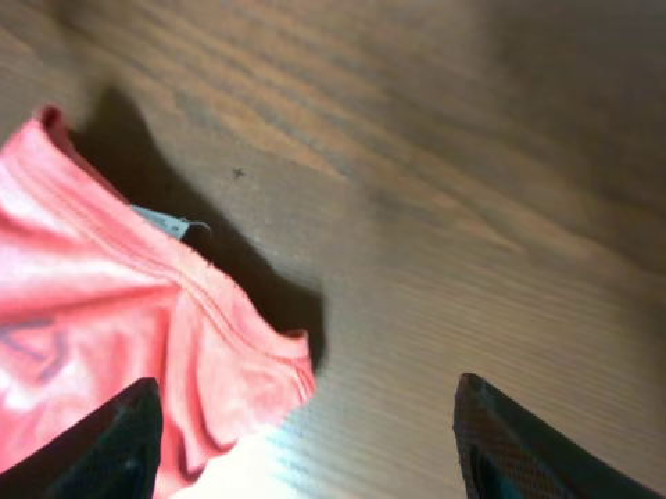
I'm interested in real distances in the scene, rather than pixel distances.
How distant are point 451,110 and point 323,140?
2.80 inches

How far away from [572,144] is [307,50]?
6.02 inches

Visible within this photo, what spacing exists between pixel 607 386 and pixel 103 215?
0.927 ft

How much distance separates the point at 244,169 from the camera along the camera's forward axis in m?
0.24

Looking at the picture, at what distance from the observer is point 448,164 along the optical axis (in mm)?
248

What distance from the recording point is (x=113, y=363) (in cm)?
22.5

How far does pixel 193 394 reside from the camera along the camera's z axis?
0.730ft

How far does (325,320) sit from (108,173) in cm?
14.3

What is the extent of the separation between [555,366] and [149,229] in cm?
22.9

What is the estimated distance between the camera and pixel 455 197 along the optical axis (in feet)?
0.82

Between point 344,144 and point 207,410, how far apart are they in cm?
15.6

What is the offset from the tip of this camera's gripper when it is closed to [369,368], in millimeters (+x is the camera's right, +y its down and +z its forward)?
(26, 31, 155)

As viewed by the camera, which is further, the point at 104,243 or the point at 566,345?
the point at 566,345

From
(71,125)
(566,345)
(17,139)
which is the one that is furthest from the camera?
(566,345)

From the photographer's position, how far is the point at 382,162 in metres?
0.25

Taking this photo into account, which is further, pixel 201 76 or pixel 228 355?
pixel 201 76

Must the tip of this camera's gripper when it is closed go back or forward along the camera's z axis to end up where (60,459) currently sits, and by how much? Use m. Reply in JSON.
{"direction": "back", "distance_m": 0.036}

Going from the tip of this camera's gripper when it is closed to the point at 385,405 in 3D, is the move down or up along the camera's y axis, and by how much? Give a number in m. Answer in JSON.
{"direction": "down", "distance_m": 0.052}

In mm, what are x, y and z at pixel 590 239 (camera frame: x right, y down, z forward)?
(141, -6, 255)

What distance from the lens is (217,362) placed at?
219 mm

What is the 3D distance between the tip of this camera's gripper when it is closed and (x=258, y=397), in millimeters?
133

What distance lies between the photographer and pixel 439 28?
0.24 metres

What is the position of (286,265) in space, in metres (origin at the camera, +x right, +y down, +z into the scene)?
(-0.026, 0.009, 0.245)

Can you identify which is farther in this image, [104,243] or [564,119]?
[564,119]

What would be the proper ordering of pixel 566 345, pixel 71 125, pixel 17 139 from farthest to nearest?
pixel 566 345
pixel 71 125
pixel 17 139

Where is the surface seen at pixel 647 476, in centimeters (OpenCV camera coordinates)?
(17.5, 12.7, 26.2)

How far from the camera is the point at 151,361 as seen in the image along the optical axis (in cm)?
22.5
